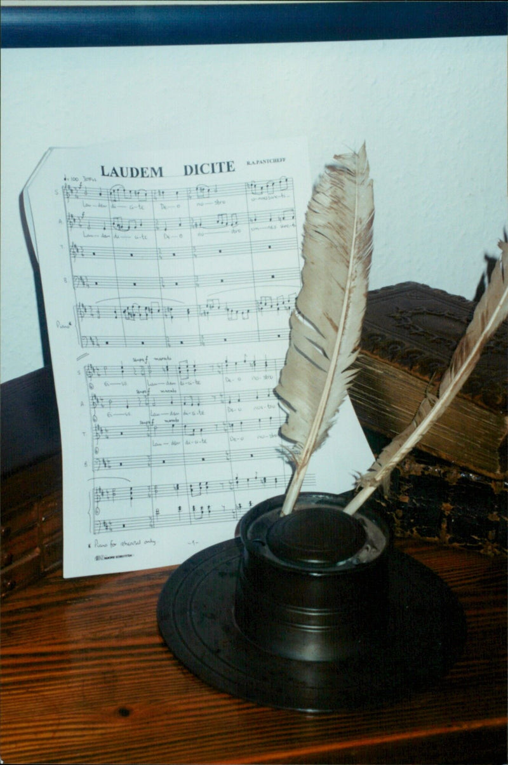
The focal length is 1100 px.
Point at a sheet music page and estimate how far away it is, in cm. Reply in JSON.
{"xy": [174, 342], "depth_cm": 76.9}
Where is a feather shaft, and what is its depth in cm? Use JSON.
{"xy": [327, 308], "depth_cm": 72.1}
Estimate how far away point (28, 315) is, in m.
0.92
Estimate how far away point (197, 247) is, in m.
0.78
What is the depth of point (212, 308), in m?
0.77
